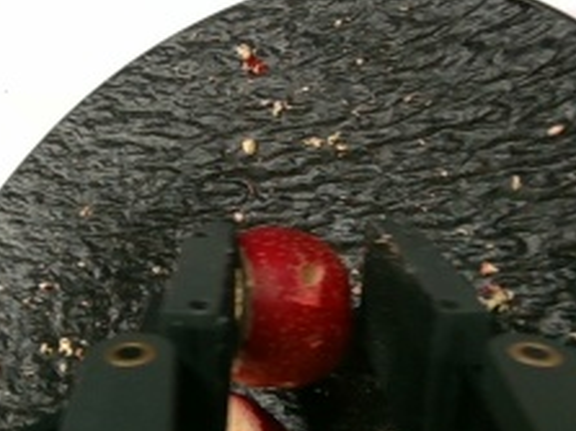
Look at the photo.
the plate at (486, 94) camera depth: 12.8 cm
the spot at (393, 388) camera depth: 8.4 cm
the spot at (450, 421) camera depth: 7.4 cm
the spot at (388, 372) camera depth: 8.6 cm
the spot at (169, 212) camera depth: 16.8 cm
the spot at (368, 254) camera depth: 9.9 cm
